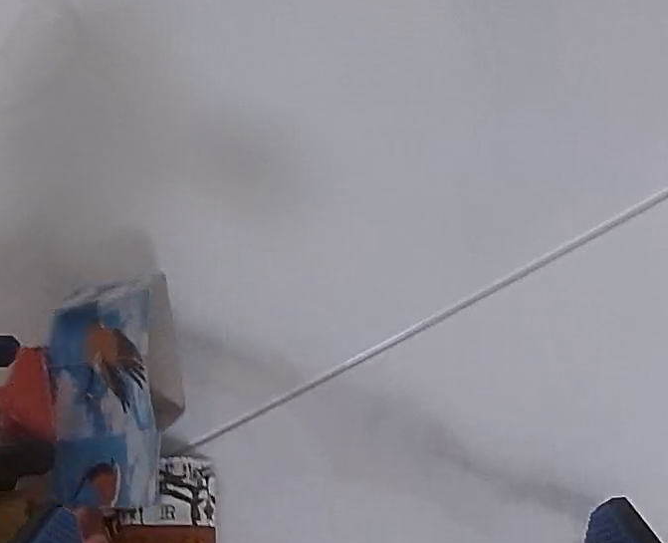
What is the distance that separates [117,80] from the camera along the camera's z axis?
39.2 centimetres

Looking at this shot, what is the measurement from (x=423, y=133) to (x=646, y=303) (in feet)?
0.465

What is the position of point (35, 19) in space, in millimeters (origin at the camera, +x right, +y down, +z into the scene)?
(-264, -232, 474)

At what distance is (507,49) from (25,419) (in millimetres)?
318

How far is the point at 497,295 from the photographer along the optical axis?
0.262 m

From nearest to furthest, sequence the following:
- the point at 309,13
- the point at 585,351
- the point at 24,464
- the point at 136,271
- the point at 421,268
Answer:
the point at 24,464, the point at 585,351, the point at 421,268, the point at 136,271, the point at 309,13

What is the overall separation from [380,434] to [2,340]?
0.592 feet

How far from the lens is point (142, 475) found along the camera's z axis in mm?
228

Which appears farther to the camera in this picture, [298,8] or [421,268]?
[298,8]

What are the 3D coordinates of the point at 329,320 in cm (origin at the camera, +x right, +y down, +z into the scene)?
(-0.2, 2.1, 27.2)

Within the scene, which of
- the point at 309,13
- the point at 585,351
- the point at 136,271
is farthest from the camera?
the point at 309,13

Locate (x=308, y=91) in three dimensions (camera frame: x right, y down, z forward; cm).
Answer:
(-1.5, -10.5, 34.7)

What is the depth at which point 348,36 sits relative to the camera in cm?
36.6

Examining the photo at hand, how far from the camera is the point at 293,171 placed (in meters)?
0.318

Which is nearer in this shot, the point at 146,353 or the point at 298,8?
the point at 146,353

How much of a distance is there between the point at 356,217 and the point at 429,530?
14.8 centimetres

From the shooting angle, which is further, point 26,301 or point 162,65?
point 162,65

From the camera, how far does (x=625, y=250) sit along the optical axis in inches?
10.27

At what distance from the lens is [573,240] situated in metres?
0.270

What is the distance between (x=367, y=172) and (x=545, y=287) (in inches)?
4.15

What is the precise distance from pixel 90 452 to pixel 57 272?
132 mm

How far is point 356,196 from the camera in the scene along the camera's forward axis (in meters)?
0.303

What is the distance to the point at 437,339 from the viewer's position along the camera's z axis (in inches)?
10.14
